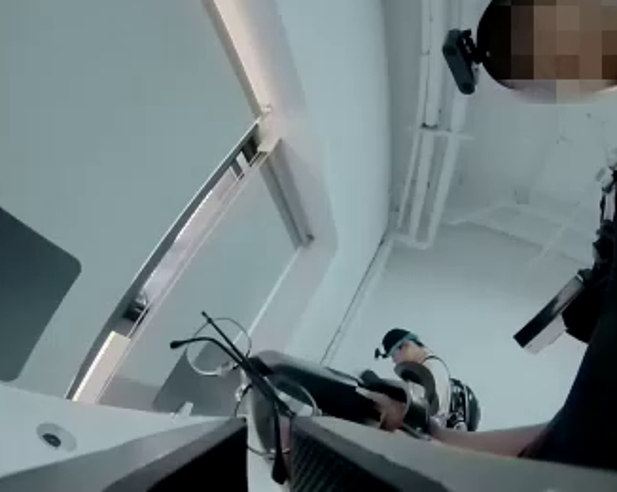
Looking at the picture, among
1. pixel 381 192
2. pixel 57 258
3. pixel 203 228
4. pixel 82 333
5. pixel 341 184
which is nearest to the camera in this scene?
pixel 57 258

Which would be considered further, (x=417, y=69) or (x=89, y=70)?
(x=417, y=69)

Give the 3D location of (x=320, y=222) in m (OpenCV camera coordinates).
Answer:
(0.061, -0.117, 1.402)

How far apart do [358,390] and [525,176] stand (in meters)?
2.449

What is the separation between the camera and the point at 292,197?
4.153ft

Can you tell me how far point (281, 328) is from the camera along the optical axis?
137.8cm

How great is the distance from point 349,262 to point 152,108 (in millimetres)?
1428

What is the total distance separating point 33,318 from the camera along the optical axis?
305mm

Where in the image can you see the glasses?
(241, 360)

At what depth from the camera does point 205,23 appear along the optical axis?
610mm

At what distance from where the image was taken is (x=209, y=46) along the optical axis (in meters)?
0.643

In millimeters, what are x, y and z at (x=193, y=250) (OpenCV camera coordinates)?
(-368, 10, 876)

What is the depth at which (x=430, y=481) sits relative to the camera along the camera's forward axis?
0.180 feet

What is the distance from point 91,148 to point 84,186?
0.079 meters

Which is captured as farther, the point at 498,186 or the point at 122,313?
the point at 498,186

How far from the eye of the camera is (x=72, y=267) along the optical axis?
35.3 cm

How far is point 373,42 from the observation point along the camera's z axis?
117.4 centimetres

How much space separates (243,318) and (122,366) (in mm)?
610
